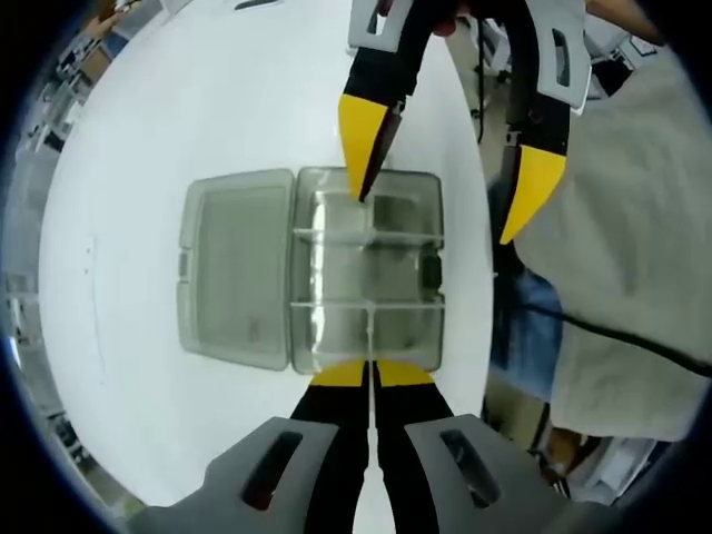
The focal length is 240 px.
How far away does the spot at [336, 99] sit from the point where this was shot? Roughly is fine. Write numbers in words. Twenty-three centimetres.
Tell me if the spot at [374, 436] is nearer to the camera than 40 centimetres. Yep.
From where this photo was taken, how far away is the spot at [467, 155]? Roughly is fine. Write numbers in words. Twenty-four centimetres.
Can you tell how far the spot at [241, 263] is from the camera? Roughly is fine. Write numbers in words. Nineteen centimetres.
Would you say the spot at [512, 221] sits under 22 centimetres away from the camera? Yep.
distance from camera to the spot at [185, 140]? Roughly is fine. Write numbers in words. Twenty-one centimetres.
